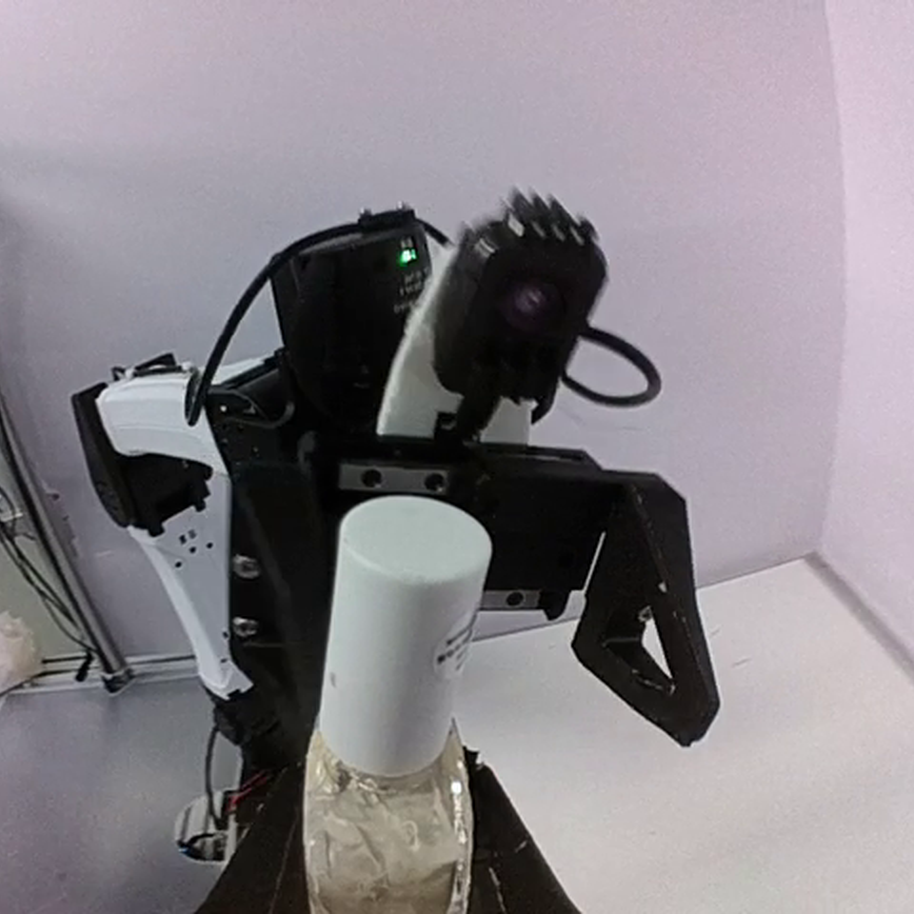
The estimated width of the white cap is 16 mm.
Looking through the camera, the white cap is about 69 mm away.
